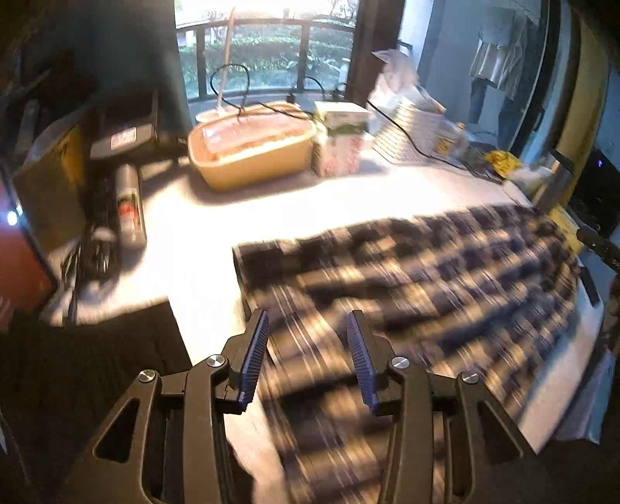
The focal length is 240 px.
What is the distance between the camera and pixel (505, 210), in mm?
294 millimetres
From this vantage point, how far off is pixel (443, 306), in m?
0.183 metres
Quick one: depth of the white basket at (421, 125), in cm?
33.1 centimetres
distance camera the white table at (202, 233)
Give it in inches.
9.4 inches
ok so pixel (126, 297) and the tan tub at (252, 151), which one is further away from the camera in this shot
the tan tub at (252, 151)
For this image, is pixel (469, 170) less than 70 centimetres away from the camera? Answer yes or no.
yes
